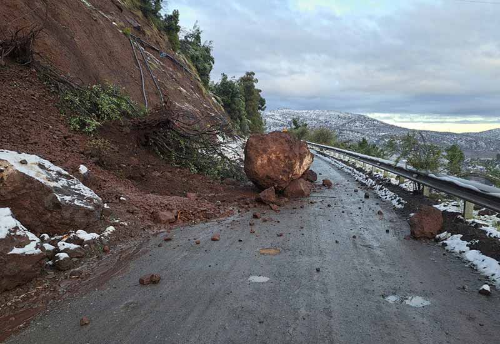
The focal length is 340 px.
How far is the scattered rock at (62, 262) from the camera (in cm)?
410.2
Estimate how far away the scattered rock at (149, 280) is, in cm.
377.7
